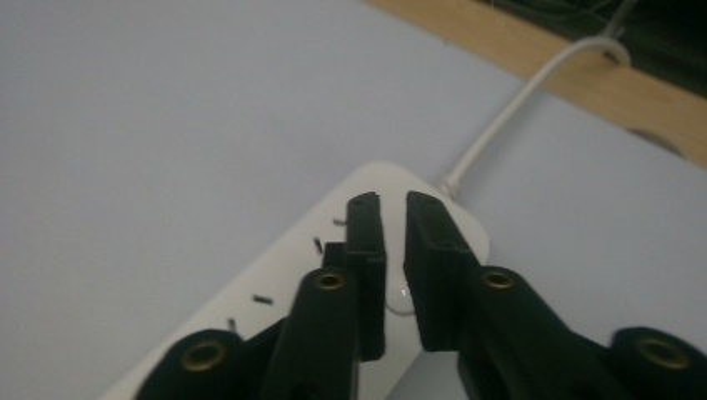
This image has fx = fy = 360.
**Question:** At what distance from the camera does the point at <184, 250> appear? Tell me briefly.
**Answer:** 17.2cm, roughly.

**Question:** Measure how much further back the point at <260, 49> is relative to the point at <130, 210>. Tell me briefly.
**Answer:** Close to 7.4cm.

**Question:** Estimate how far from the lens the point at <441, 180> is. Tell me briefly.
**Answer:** About 17.0cm.

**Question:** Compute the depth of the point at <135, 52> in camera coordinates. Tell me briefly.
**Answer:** Somewhere near 25.1cm.

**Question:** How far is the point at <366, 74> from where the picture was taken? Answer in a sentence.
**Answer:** It's 24.4cm away.

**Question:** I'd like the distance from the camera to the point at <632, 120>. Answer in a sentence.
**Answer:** It's 25.2cm away.

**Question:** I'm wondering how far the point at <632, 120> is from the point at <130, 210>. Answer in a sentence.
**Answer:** The distance is about 32.2cm.

